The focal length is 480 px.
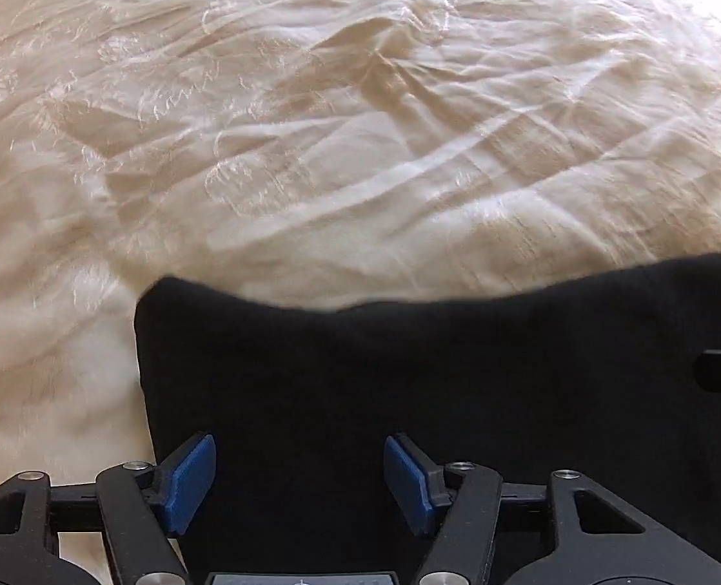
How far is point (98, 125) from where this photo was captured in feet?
0.84

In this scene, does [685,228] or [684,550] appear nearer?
[684,550]

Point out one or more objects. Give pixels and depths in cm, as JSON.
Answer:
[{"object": "black pants", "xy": [434, 387], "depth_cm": 18.6}]

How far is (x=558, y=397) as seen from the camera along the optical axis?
0.19 m

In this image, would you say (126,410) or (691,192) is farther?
(691,192)

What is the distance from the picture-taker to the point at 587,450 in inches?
6.97

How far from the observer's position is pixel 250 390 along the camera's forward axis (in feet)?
0.58

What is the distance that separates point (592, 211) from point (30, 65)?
427 mm

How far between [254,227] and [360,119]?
0.10 m

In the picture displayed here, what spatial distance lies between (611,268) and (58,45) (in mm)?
439

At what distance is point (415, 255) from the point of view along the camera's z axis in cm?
22.8

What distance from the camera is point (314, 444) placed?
0.17 metres

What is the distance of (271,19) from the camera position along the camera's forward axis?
1.059 feet

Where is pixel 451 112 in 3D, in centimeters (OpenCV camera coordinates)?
(6.0, -11.4, 28.7)

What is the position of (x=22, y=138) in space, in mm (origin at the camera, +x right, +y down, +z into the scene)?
(-217, -108, 247)

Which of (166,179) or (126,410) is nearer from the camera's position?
(126,410)

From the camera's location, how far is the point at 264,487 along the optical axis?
0.16 metres

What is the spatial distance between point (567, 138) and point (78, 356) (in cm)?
31.2
